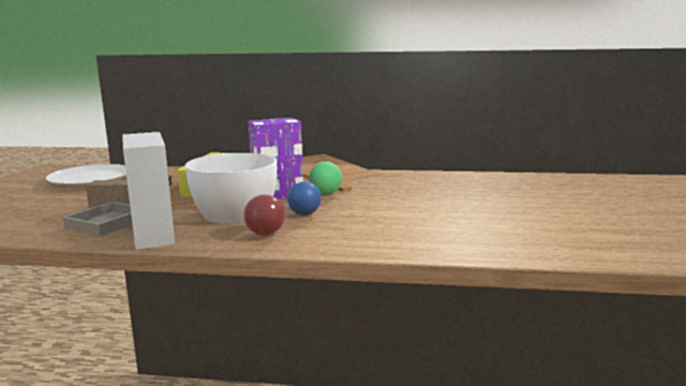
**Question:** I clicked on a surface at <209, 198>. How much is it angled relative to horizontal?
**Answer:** Approx. 77°

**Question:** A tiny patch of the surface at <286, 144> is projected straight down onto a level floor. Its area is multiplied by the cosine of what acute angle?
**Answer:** Approx. 90°

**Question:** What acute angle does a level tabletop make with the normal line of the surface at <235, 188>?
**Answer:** Approx. 6°

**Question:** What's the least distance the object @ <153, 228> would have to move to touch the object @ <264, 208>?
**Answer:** Approx. 10.9 cm

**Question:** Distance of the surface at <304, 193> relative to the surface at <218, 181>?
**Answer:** Approx. 15.0 cm

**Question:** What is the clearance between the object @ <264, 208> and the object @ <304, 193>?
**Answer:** Approx. 5.3 cm

